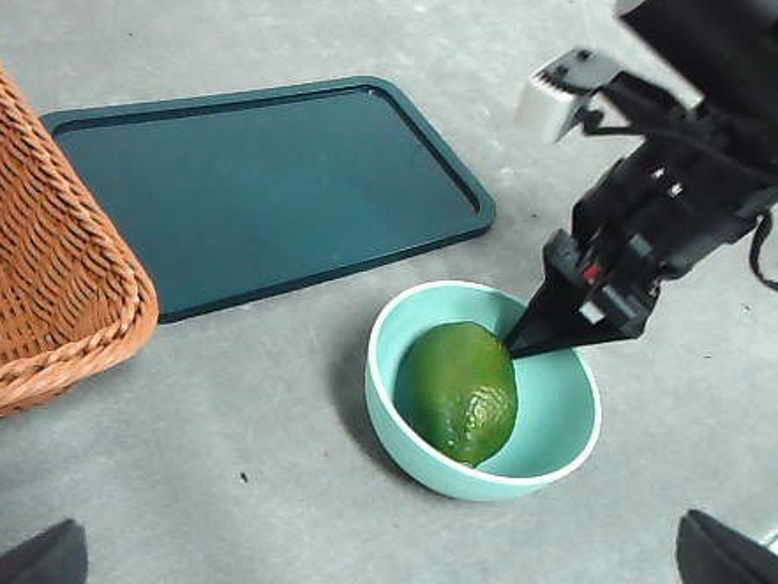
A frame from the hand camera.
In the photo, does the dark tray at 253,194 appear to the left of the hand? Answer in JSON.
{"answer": true}

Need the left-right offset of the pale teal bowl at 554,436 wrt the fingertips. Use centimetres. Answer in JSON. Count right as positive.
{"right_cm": 8.6}

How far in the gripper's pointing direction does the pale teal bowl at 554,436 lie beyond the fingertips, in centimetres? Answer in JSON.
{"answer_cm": 26.5}

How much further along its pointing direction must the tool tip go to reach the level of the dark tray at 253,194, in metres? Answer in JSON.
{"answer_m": 0.390}

